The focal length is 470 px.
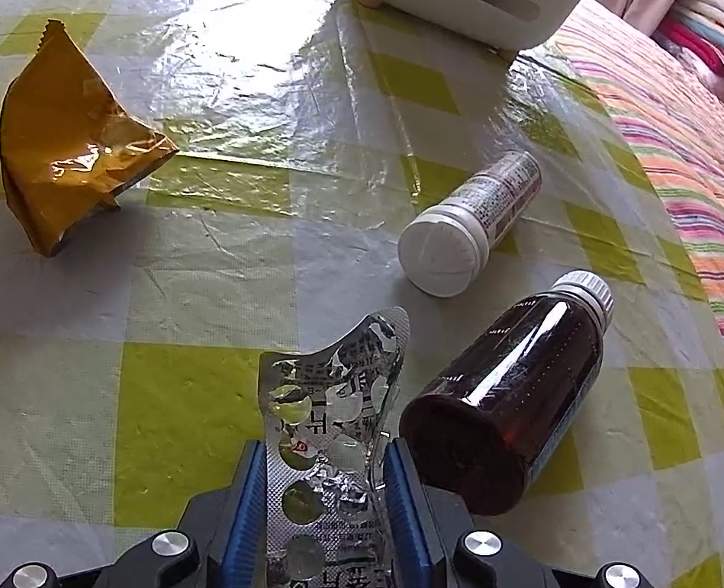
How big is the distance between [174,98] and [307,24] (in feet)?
0.448

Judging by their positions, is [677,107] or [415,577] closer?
[415,577]

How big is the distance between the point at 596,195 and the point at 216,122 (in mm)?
253

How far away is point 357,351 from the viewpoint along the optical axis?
128 mm

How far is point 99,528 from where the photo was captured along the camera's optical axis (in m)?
0.100

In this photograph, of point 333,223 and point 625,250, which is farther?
point 625,250

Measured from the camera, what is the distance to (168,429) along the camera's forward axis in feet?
0.400

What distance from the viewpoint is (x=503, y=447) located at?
0.382 feet

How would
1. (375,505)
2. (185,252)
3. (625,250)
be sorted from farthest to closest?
(625,250) > (185,252) > (375,505)

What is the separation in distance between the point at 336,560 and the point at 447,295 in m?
0.106

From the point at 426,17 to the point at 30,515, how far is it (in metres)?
0.414

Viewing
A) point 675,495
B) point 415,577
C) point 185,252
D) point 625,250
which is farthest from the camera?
point 625,250

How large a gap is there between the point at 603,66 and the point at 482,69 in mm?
361

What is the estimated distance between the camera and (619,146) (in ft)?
1.269

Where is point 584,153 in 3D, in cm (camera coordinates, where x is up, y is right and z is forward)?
(11.4, 17.8, 33.4)

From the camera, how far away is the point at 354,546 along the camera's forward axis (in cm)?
11.4

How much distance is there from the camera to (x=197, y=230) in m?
0.162

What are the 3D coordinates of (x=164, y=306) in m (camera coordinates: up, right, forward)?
(-0.003, -0.063, 0.142)

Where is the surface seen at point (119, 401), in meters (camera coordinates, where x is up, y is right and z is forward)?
(-0.030, -0.070, 0.120)

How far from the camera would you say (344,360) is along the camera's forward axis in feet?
0.420

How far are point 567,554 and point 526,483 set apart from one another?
0.063 meters

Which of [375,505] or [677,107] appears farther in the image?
[677,107]

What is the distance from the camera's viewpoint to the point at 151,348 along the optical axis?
13.3 centimetres
